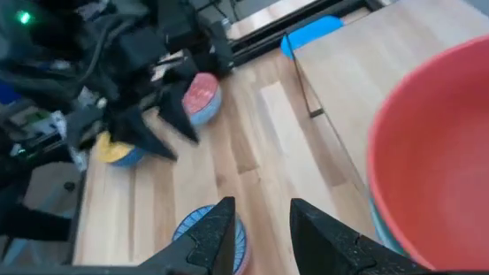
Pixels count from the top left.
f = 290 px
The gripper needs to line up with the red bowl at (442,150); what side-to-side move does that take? 12.6 centimetres to the right
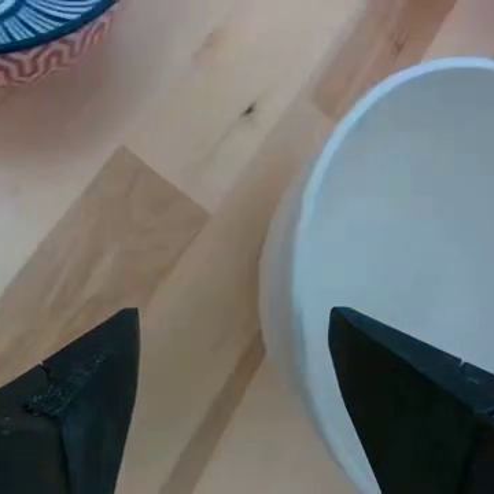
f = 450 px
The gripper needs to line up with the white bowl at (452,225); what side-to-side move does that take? 10.0 centimetres to the right
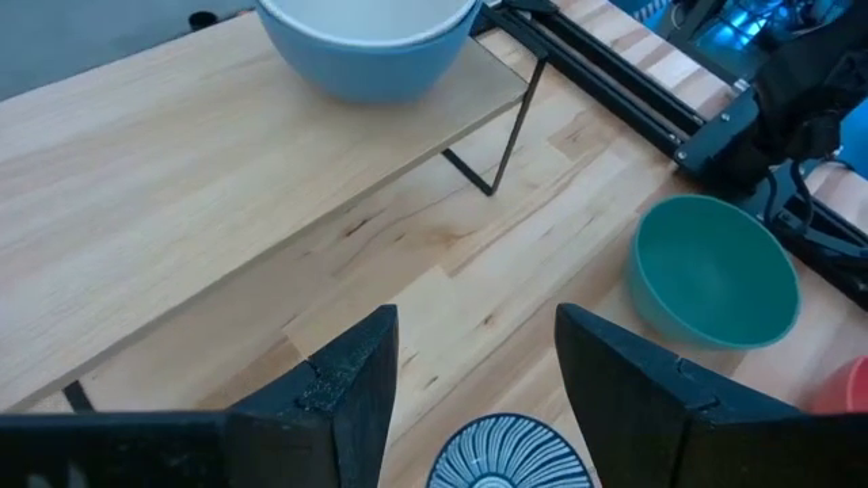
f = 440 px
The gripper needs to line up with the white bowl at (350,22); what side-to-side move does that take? 7.5 centimetres to the left
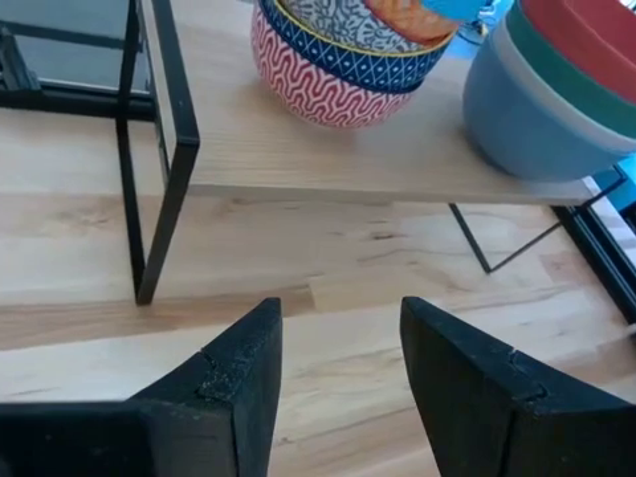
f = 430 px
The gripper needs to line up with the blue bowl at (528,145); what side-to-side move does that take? 16.4 centimetres to the right
